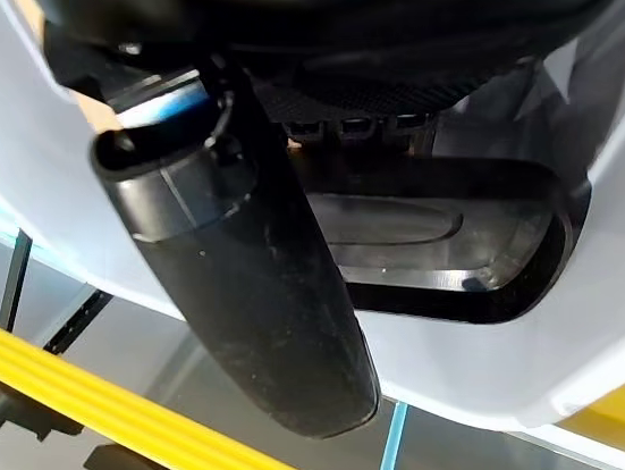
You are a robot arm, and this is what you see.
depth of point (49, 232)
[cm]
24.9 centimetres

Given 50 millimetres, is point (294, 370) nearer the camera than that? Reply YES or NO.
NO

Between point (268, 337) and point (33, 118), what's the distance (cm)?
24.2 centimetres

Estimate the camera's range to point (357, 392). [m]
0.081 metres

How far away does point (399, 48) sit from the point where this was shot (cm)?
5.3 centimetres

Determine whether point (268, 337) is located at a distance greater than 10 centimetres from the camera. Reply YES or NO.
NO

